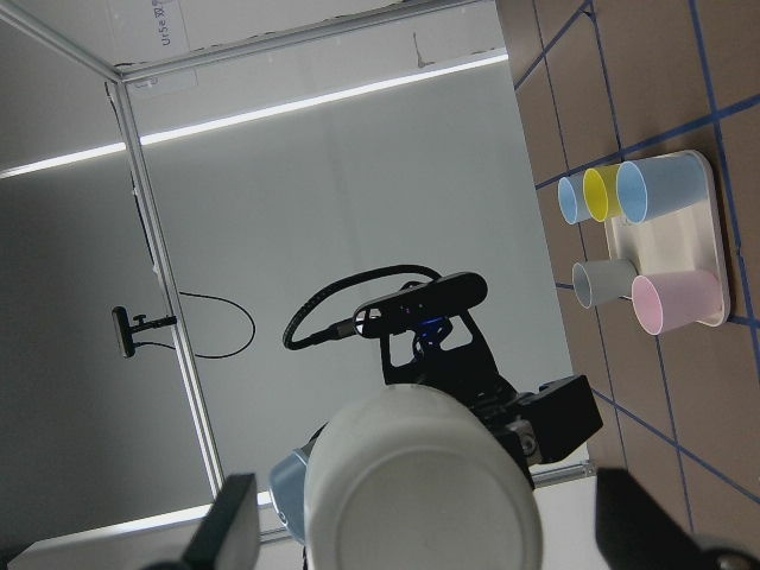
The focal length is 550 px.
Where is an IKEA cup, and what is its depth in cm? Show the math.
Position in the image: (677, 299)
Edges: (674, 271), (680, 326)
Apparent size = √((680 − 674)² + (326 − 271)²) = 55 px
Physical size ≈ 6.7 cm
Depth = focal length × physical size ÷ apparent size = 550 × 6.7 ÷ 55 = 67.0 cm
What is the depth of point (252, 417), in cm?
235.0
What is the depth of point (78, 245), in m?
2.310
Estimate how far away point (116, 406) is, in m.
2.379
